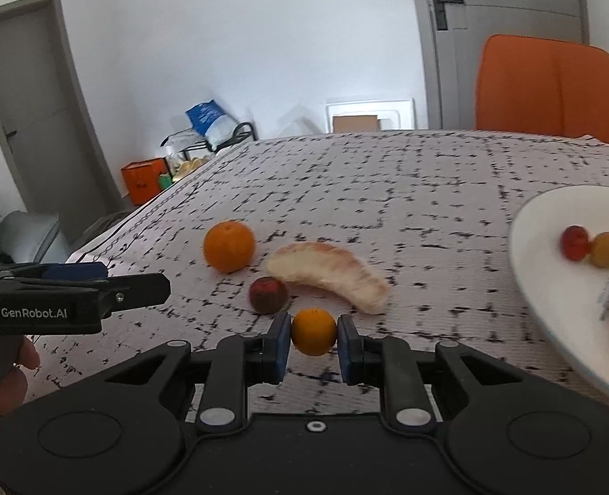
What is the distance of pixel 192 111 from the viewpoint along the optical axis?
174.1 centimetres

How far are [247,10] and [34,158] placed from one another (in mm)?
1788

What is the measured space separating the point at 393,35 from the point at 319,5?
407 mm

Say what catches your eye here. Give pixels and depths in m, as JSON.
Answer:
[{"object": "tablecloth", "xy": [397, 178], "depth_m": 0.333}]

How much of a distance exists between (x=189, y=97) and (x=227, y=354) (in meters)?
2.234

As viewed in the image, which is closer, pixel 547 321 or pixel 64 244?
pixel 547 321

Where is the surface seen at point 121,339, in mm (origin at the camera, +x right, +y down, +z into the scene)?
(-140, 70, 220)

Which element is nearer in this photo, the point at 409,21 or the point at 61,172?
the point at 409,21

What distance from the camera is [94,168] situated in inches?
89.62

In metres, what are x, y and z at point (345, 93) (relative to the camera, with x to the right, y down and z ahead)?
(0.210, -0.803, 1.605)

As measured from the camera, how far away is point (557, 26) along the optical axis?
37.30 inches

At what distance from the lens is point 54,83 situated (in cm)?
175.5

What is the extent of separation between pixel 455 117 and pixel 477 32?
0.464 m

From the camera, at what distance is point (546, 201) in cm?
19.5

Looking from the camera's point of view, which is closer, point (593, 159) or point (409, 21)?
point (593, 159)

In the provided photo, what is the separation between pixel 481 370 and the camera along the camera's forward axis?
2.86 inches

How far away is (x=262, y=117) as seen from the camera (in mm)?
1861

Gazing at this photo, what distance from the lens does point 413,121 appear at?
1.535 metres
